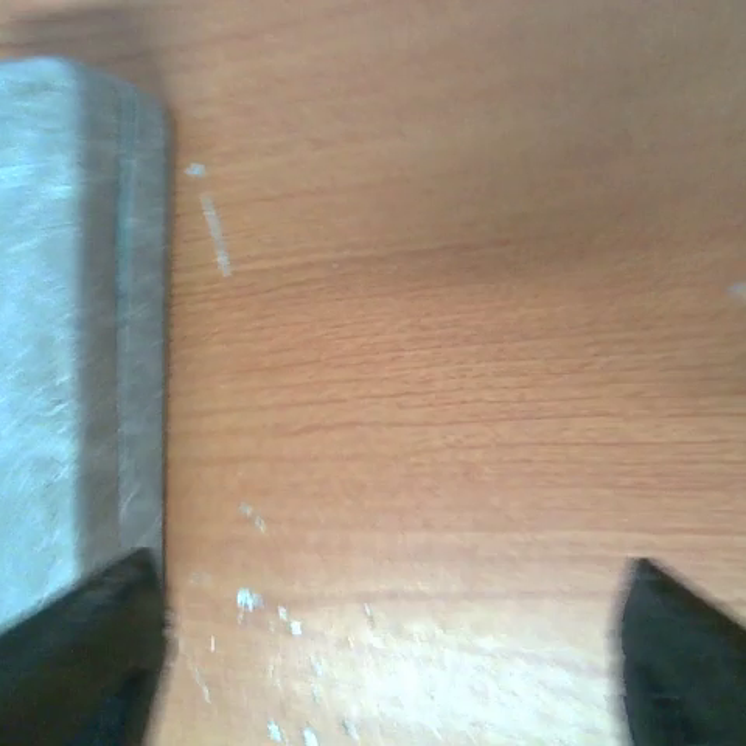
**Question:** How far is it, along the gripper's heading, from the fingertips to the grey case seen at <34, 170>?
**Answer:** Around 8.3 centimeters

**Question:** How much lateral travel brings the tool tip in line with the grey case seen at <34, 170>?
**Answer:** Left: 8.9 centimeters

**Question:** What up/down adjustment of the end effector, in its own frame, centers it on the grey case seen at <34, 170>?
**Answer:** Up: 4.8 centimeters

